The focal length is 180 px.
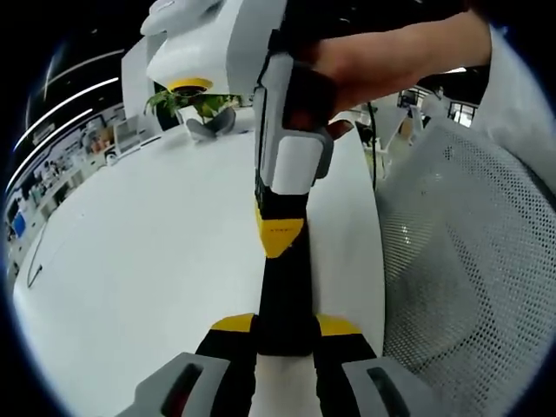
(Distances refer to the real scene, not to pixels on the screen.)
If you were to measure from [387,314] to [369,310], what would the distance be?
0.019 metres

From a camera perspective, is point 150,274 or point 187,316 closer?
point 187,316

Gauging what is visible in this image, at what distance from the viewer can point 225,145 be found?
44.1 cm

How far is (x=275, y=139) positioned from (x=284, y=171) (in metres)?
0.015

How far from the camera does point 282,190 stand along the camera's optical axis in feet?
0.277

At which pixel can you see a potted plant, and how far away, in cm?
(187, 100), 42.1 cm

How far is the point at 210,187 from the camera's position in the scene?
0.887 ft

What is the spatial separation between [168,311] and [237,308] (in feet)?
0.210

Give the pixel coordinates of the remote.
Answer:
[282,295]

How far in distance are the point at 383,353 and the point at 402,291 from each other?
0.183 feet

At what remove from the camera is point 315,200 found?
24.0 cm

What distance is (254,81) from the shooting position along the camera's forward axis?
0.074 m

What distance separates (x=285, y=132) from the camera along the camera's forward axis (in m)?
0.067

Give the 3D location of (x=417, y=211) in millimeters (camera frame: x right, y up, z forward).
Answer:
(130, 13, 151)

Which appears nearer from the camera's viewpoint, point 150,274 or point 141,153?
point 150,274

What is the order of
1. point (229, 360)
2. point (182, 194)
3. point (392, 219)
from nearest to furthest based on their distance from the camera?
1. point (229, 360)
2. point (392, 219)
3. point (182, 194)

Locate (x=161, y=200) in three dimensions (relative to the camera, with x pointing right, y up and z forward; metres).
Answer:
(-0.210, 0.040, 0.250)

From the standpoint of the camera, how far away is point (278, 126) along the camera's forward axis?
65 millimetres

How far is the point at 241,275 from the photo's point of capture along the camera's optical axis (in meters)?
0.154
